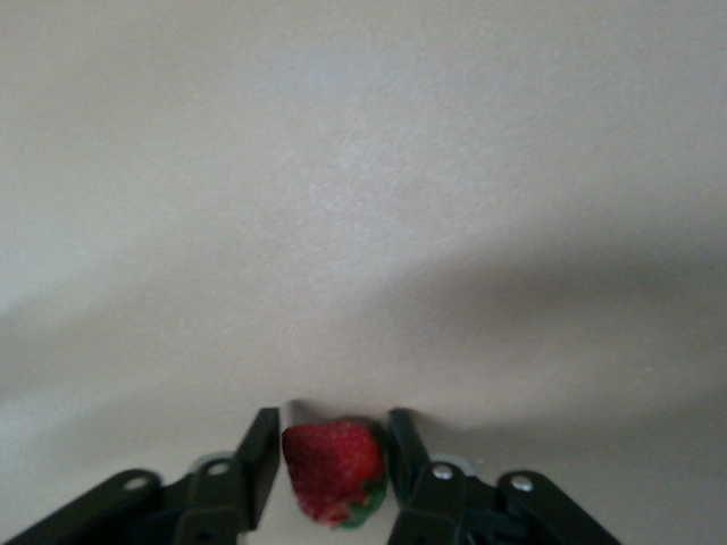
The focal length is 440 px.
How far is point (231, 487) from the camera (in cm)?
10.9
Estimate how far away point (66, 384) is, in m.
0.199
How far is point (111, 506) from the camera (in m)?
0.100
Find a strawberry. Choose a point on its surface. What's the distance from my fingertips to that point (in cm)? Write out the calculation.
Where the fingertips would meet: at (337, 434), depth ≈ 16.4 cm
Strawberry: at (336, 468), depth ≈ 13.6 cm
Forward = object depth - fingertip depth = 13.6 - 16.4 = -2.8 cm
Right of the fingertips ≈ 0.2 cm
Down from the fingertips ≈ 0.0 cm
Straight-line distance = √(forward² + right² + down²) = √((-2.8)² + 0.2² + 0.0²) = 2.8 cm
